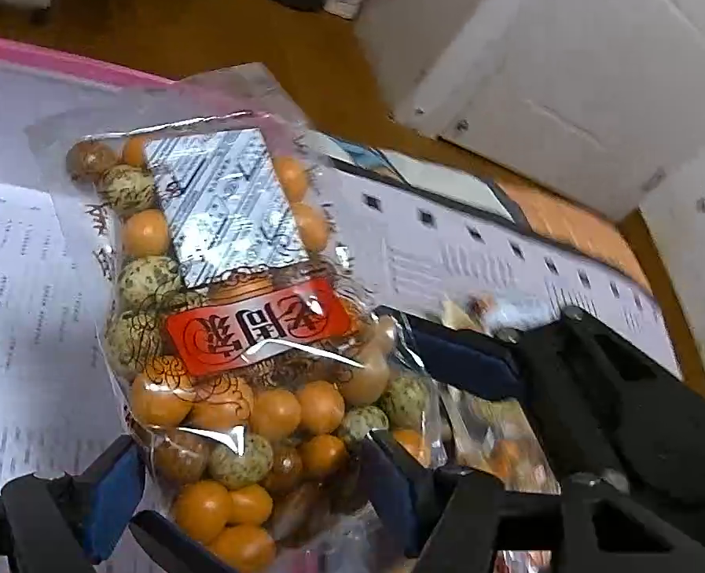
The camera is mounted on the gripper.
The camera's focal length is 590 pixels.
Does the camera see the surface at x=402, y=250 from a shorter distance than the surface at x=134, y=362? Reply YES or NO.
NO
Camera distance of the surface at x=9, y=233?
0.308 m
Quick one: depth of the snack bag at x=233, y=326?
0.150 m
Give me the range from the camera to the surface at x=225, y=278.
0.154 m
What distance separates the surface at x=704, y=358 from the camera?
1.609 m
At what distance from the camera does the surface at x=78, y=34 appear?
1.060 m
